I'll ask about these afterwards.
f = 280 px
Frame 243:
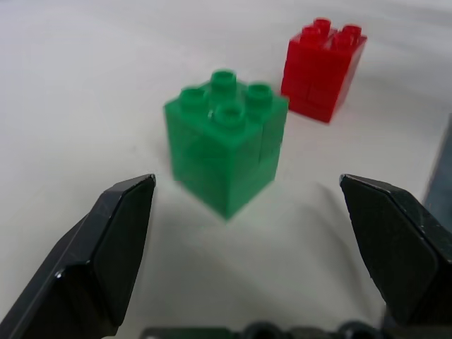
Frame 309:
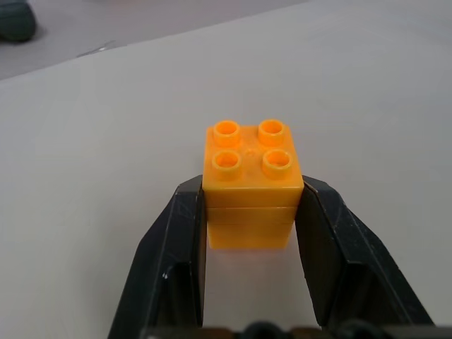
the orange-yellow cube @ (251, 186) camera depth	82 mm
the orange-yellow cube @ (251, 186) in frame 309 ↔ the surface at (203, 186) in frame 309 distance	14 mm
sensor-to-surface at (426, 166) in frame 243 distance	134 mm
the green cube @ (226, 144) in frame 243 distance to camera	85 mm
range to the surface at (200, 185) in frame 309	85 mm
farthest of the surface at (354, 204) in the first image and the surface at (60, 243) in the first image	The surface at (354, 204) in the first image
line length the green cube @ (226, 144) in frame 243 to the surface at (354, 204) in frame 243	48 mm
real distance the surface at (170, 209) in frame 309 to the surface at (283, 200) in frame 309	34 mm
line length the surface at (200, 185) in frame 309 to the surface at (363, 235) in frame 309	46 mm
